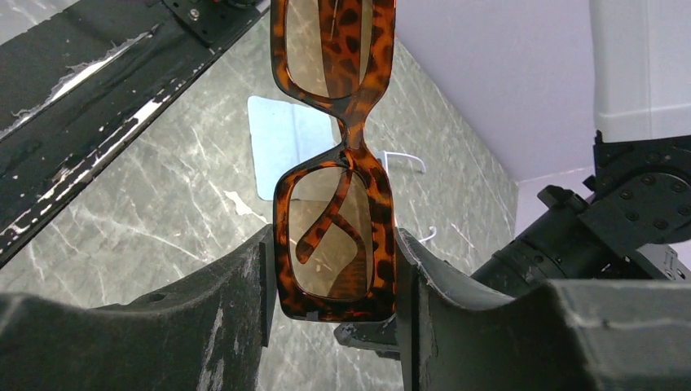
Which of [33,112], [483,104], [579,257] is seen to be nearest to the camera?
[579,257]

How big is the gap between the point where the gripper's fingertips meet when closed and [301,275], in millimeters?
25

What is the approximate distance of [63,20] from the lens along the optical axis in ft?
1.108

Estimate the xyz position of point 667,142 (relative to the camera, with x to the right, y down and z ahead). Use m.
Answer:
(0.179, -0.029, 0.198)

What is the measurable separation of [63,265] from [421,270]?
0.332m

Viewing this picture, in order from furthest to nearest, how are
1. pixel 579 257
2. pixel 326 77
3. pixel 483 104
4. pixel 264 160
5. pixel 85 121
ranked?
pixel 483 104 > pixel 264 160 > pixel 85 121 > pixel 579 257 > pixel 326 77

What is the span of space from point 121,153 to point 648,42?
422 mm

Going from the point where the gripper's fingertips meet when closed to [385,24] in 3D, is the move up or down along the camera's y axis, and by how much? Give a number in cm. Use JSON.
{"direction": "up", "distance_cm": 7.8}

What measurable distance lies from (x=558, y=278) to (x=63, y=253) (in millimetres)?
395

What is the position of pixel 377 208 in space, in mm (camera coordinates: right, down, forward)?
(9, 5, 128)

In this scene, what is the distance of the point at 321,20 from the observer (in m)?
0.128

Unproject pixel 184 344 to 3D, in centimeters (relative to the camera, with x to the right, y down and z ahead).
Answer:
(-3.2, 2.8, 6.6)

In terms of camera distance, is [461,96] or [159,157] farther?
[461,96]

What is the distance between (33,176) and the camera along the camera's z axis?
0.296 m

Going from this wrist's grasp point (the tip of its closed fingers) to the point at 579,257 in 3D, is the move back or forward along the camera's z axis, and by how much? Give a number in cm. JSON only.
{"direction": "forward", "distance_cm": 9.7}

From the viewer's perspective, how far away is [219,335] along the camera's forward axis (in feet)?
0.276

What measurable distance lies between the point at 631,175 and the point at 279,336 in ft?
1.184

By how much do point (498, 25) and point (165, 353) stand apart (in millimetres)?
760

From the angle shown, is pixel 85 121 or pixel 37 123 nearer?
pixel 37 123

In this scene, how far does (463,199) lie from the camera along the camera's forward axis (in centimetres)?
73.2

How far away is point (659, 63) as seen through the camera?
7.61 inches

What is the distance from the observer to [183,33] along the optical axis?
0.418m

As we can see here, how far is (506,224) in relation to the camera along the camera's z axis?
0.830m

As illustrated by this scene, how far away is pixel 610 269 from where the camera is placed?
248 mm

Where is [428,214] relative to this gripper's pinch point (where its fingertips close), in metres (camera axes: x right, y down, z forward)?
(0.144, 0.019, 0.494)

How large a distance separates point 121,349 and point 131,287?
327 millimetres

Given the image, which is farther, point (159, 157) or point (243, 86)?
point (243, 86)
